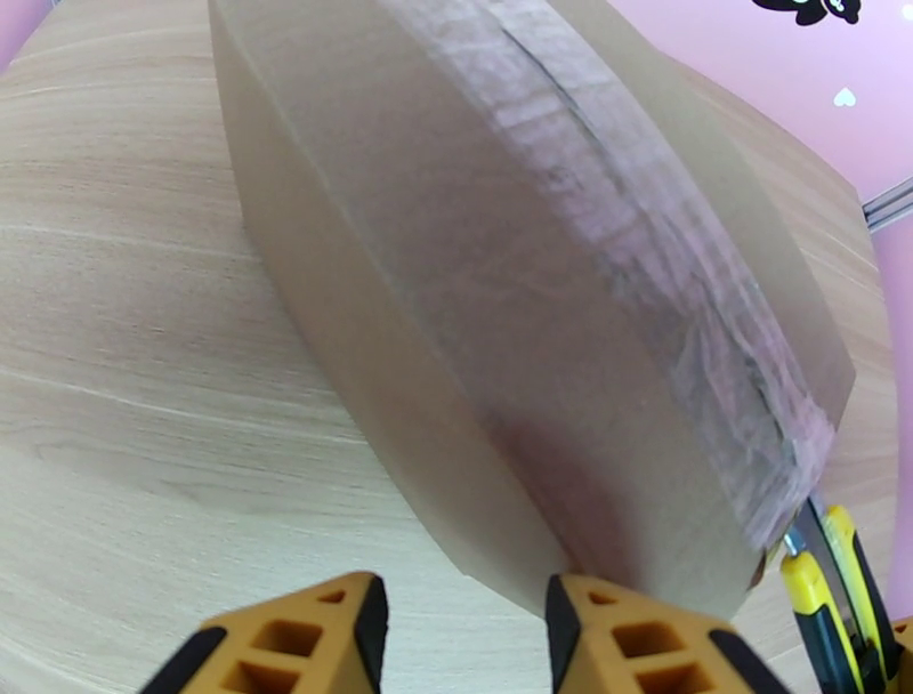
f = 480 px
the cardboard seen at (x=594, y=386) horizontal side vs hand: right
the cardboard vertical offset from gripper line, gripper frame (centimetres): up 4
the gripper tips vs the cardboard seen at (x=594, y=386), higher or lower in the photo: lower
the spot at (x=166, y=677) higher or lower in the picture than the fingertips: lower
